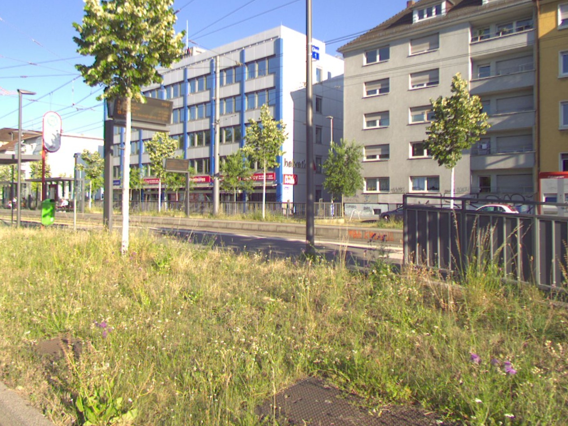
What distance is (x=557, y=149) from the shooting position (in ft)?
106

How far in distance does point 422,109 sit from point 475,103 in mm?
20401

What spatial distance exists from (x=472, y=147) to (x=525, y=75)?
61.3 ft

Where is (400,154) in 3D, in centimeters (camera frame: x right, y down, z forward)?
(959, -470, 3925)

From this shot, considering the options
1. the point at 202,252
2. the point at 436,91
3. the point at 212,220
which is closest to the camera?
the point at 202,252

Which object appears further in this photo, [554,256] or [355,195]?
[355,195]

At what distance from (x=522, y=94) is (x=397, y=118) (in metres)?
8.95

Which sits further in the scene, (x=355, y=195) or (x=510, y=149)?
(x=355, y=195)

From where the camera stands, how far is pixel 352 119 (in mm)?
42108

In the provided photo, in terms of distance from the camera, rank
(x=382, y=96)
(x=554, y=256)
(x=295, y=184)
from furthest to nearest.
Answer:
1. (x=295, y=184)
2. (x=382, y=96)
3. (x=554, y=256)

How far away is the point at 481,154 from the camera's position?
118ft

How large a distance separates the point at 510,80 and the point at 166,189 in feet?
115

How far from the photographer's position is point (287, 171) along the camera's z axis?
159 feet

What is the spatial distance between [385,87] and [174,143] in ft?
63.4

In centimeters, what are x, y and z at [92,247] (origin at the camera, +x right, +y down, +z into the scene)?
(-363, 63, 858)

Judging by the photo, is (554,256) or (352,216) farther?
(352,216)

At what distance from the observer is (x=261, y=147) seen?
25090 millimetres

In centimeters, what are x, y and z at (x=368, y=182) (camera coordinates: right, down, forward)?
(734, -262, 4179)

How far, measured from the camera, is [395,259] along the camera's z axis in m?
6.90

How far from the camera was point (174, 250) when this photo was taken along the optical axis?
8.40 metres

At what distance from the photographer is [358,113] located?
4171 cm

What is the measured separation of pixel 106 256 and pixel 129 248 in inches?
17.0

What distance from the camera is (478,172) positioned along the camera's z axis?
120 feet
